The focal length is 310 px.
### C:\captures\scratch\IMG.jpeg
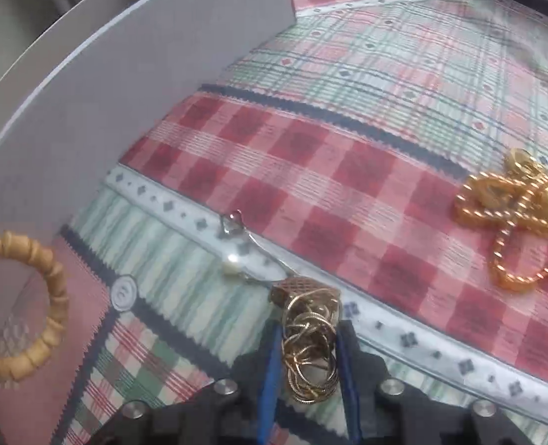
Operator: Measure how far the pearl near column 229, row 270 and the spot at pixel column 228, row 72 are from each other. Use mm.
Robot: 174 mm
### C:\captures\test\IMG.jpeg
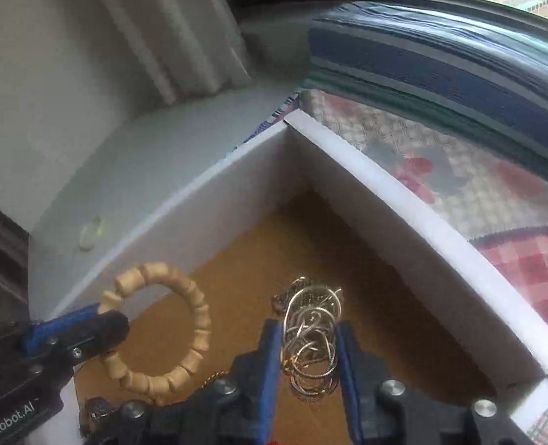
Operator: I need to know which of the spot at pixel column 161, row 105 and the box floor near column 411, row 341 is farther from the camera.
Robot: the spot at pixel column 161, row 105
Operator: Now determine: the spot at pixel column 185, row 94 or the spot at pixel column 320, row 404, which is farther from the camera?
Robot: the spot at pixel column 185, row 94
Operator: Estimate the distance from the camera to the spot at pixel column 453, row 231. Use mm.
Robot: 156 mm
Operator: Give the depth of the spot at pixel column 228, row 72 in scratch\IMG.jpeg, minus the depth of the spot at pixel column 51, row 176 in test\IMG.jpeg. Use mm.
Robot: -477 mm
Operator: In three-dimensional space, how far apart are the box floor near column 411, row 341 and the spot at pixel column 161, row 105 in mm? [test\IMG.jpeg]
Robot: 757 mm
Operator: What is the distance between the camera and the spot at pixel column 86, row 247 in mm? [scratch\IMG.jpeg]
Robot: 195 mm
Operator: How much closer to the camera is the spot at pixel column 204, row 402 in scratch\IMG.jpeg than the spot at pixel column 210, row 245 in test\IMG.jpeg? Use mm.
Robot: 261 mm
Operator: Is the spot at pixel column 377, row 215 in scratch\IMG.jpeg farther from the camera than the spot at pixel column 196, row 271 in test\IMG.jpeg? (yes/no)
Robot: no
